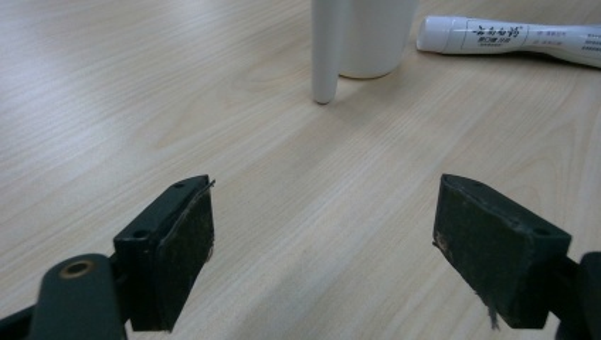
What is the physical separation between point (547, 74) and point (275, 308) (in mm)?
282

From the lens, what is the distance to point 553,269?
0.064 m

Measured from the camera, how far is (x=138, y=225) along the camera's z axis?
0.069m

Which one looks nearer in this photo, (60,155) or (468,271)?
(468,271)

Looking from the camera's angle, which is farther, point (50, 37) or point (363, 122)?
point (50, 37)

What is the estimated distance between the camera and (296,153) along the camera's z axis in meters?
0.191

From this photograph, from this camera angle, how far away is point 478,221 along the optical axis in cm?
7.8

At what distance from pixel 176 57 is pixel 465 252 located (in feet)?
0.851

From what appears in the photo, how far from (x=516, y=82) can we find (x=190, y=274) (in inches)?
10.85

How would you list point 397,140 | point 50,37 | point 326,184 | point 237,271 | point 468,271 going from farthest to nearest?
point 50,37 → point 397,140 → point 326,184 → point 237,271 → point 468,271

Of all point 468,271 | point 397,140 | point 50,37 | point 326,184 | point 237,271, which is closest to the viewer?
point 468,271

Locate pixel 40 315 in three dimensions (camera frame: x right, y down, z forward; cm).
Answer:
(-4.3, 2.4, 5.1)

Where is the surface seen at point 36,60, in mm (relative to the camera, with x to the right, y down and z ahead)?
(-218, -91, 252)

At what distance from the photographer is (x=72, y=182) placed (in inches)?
6.84

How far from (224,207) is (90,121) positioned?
122 millimetres

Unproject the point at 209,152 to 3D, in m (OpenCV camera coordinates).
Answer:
(-0.057, -0.011, 0.190)

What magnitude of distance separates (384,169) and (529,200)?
0.081m

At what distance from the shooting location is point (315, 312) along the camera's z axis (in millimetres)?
132

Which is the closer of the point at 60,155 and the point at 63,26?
the point at 60,155

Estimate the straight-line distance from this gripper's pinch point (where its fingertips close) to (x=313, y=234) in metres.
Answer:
0.049

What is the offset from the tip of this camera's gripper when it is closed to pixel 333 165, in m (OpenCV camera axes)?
(0.010, -0.011, 0.072)

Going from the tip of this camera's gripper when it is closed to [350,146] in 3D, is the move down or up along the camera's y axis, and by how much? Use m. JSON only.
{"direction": "up", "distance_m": 0.022}

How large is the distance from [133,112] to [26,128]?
67 millimetres

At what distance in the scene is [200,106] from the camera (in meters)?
0.218

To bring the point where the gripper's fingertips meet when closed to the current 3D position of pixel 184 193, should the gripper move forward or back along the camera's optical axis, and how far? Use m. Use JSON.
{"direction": "back", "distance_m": 0.028}

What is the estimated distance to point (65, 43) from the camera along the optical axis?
27.1 centimetres

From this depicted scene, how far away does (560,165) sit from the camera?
0.188 m
